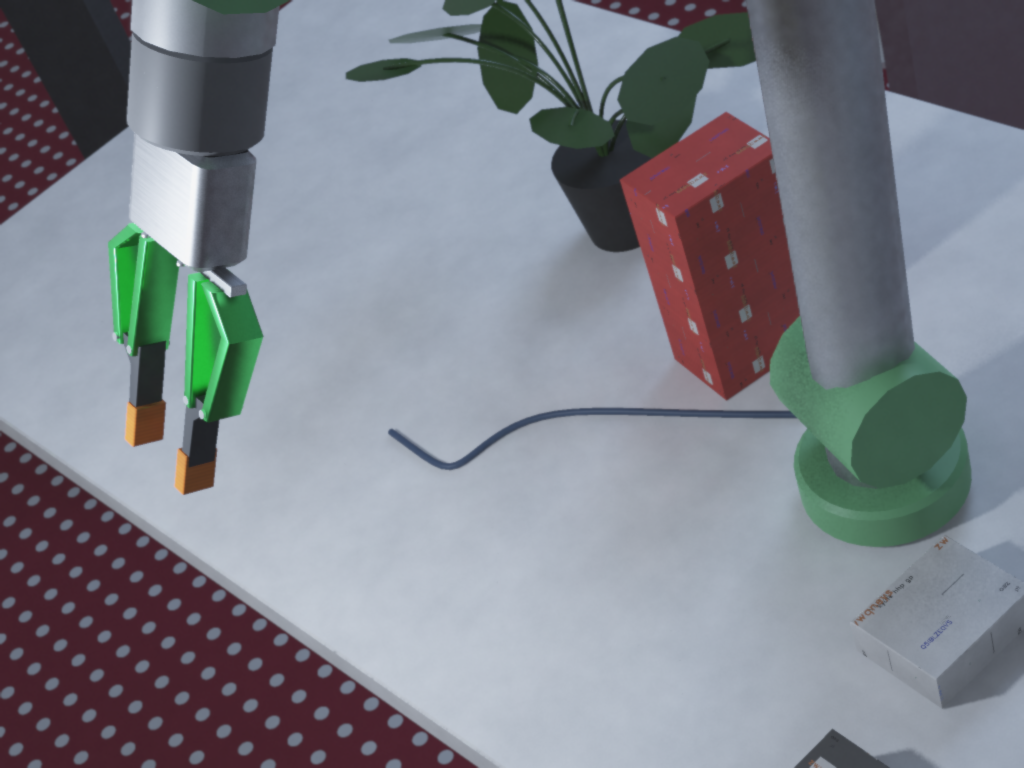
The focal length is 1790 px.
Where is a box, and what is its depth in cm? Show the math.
Location: (716, 251)
Edges: (687, 136), (760, 376)
Size in the image = sqrt((760 - 687)^2 + (376 - 136)^2) = 251 px
Actual size: about 19.0 cm
Depth = focal length * actual size / size in the image = 1790 * 19.0 / 251 = 135.5 cm
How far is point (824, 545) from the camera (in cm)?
120.0
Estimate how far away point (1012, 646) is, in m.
1.103
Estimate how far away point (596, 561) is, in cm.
124.6
